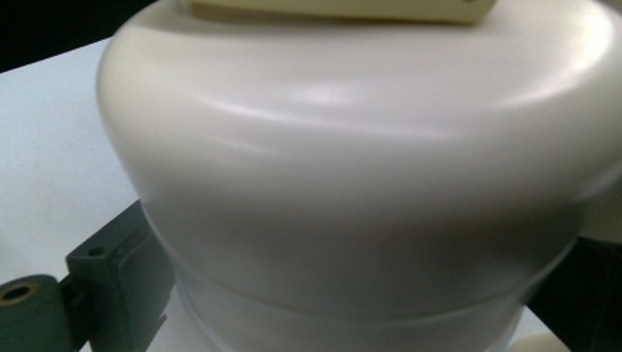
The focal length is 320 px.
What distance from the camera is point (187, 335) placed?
0.411 feet

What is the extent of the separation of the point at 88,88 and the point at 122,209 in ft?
0.57

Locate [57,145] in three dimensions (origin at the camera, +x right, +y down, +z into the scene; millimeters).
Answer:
(-176, -21, 221)

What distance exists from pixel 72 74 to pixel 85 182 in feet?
0.60

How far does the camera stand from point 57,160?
209 millimetres

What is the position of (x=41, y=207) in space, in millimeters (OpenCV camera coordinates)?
(-151, 18, 178)

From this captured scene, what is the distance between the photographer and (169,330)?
0.13 metres

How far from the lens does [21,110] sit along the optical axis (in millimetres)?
258

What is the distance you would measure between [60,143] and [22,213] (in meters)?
0.07

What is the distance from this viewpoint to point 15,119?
24.8 centimetres

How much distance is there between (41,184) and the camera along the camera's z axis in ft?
0.63

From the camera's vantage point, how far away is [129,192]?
0.608 feet

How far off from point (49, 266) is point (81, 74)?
233mm

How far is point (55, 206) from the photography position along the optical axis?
179 mm

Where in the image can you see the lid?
(352, 184)
